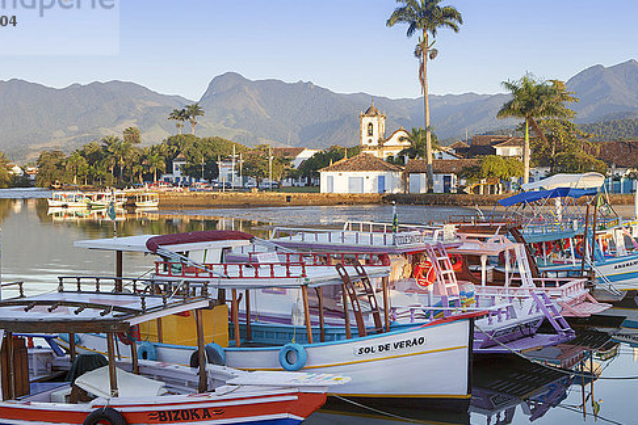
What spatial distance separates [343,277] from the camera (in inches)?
531

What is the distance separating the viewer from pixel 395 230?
19.0 m

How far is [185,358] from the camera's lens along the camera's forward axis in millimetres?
13145

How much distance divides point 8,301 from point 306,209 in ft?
211

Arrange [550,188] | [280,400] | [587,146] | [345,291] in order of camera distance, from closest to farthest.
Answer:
[280,400]
[345,291]
[550,188]
[587,146]

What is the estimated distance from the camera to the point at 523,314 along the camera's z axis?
17.3 meters

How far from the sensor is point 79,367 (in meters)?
11.9

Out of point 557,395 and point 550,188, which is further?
point 550,188

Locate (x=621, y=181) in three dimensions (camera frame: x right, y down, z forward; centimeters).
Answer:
(2977, -303, 7089)

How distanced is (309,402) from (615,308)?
57.0ft

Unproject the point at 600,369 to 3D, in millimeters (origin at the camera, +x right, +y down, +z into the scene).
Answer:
(6608, 3683, 16856)

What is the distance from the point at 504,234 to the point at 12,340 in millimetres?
16347

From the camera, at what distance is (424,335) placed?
12565 millimetres

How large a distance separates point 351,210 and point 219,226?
805 inches

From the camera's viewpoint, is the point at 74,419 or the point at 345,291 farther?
the point at 345,291

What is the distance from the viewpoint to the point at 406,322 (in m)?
15.5

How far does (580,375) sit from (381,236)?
5.70 meters

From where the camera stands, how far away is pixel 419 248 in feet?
57.3

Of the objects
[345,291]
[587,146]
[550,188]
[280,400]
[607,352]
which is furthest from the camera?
[587,146]

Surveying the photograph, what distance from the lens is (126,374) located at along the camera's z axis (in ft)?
36.4

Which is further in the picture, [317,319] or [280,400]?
[317,319]

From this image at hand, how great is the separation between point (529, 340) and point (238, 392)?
9.53m

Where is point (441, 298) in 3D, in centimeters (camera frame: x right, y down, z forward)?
(280, 196, 1637)
